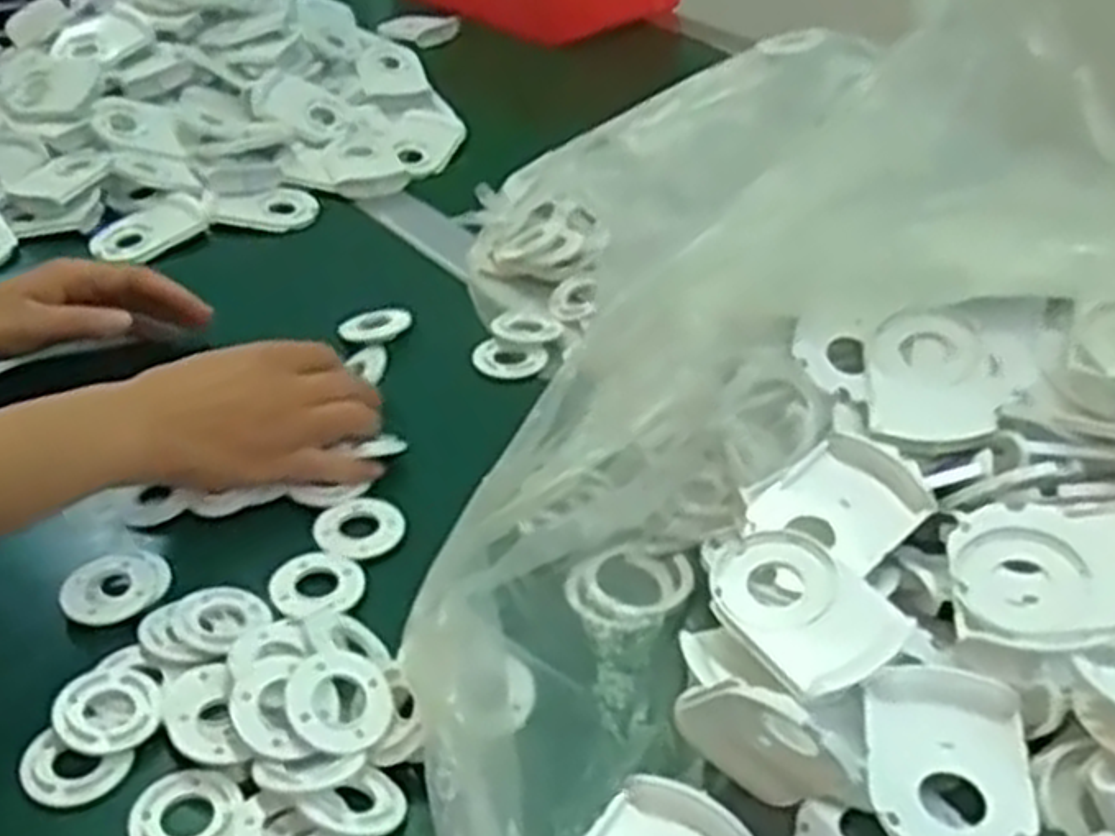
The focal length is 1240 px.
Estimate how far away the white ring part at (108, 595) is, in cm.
60.3
